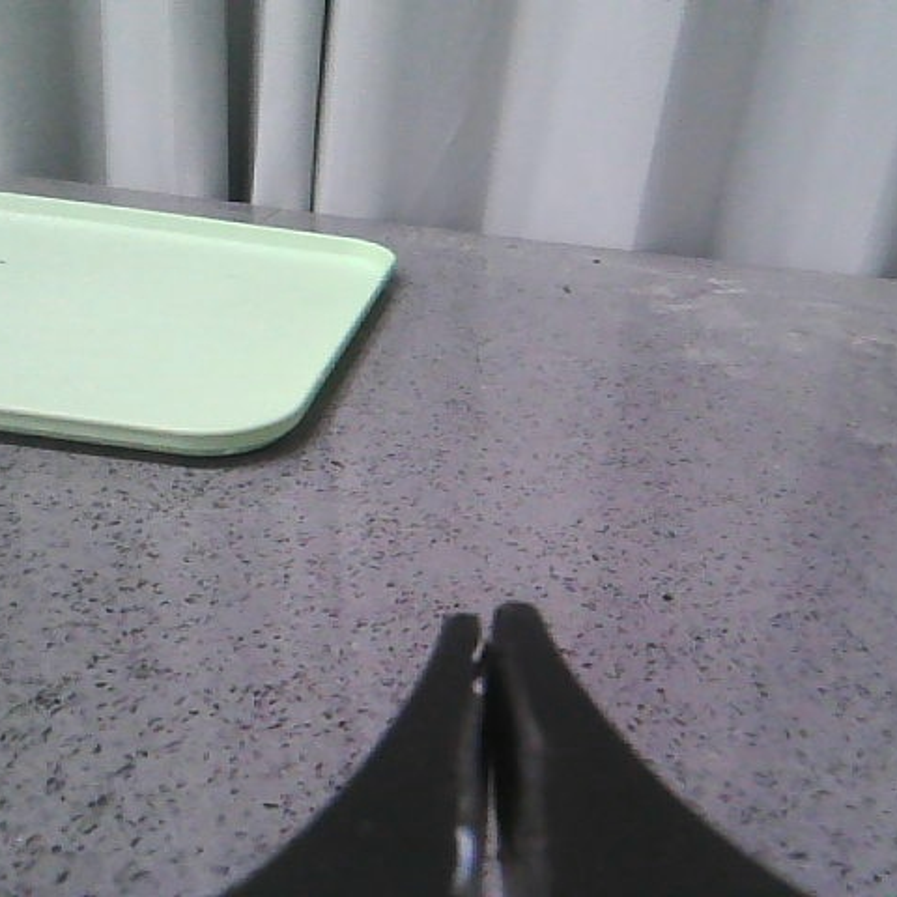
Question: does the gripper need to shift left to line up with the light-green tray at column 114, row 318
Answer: yes

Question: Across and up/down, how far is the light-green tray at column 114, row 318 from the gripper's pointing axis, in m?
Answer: left by 0.173, down by 0.031

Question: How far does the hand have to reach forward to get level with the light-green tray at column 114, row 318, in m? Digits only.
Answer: 0.315

